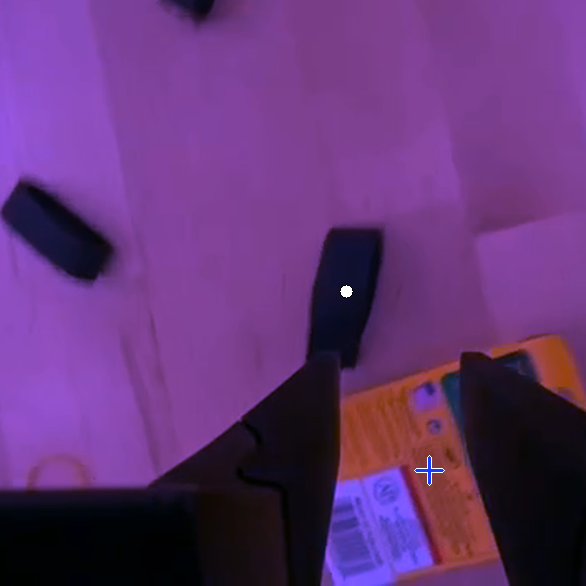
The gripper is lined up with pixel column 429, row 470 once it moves 1.6 centimetres right and 7.6 centimetres down.
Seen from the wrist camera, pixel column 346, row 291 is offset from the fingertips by 1.4 centimetres left.
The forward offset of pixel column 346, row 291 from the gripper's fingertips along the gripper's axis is 8.5 centimetres.
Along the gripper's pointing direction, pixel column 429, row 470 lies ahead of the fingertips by 6.3 centimetres.
